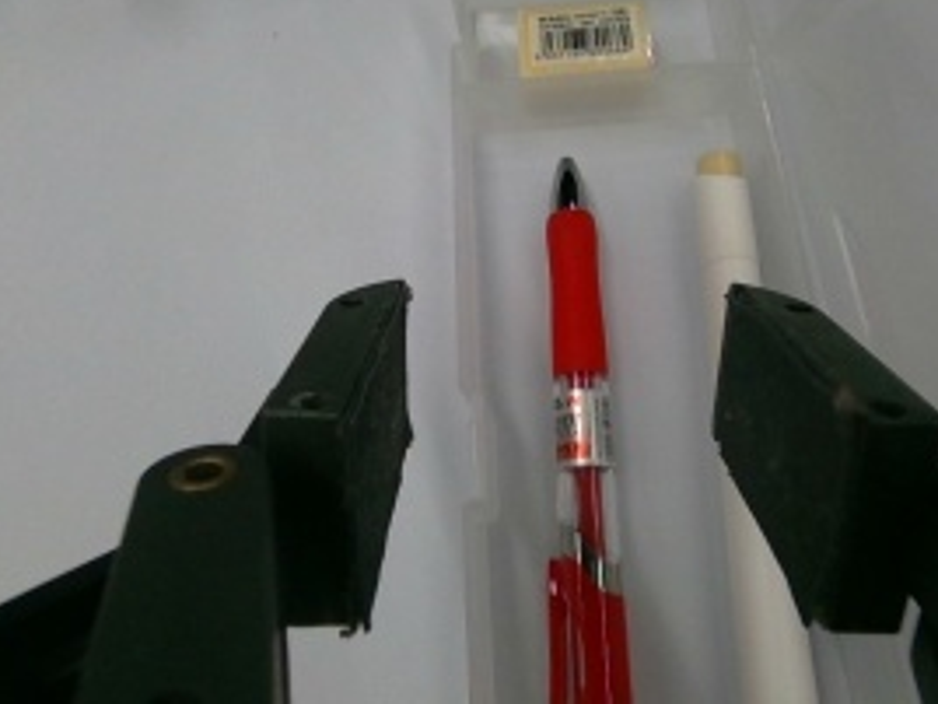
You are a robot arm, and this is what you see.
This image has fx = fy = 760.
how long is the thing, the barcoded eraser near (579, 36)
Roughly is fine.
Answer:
My estimate is 3 centimeters.
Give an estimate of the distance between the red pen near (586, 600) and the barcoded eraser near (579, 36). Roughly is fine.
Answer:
About 13 centimeters.
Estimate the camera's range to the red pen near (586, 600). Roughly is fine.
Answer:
14 centimeters, roughly.
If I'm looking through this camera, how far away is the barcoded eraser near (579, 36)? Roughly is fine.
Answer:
About 19 centimeters from the camera.
